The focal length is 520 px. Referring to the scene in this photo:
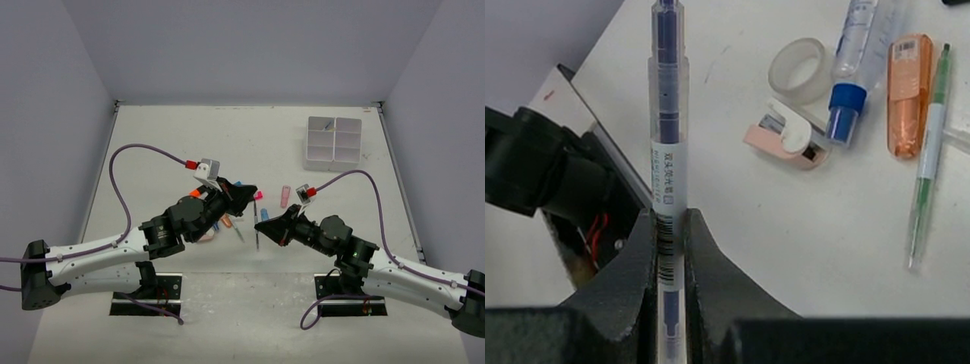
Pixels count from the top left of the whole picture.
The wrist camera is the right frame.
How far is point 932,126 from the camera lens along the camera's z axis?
0.32 metres

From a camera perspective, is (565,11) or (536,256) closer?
(536,256)

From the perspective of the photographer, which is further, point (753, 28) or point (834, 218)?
point (753, 28)

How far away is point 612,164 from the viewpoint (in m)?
0.53

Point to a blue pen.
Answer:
[666, 90]

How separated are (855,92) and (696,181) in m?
0.16

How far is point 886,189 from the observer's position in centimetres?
33.1

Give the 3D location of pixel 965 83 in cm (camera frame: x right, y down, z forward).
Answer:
(14.4, -6.0, 32.2)

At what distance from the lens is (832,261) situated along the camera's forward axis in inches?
13.28

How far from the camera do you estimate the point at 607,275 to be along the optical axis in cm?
9.8

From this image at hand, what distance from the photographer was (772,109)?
38.5 centimetres

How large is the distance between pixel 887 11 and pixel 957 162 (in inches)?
4.69

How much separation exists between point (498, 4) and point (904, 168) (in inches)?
22.23

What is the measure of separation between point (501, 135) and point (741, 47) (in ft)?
0.74

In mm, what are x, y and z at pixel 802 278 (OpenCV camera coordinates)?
(48, 63, 347)

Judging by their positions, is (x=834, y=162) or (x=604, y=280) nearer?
(x=604, y=280)

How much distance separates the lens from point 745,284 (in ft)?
0.31

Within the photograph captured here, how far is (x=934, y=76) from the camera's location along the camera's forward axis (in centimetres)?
33.1
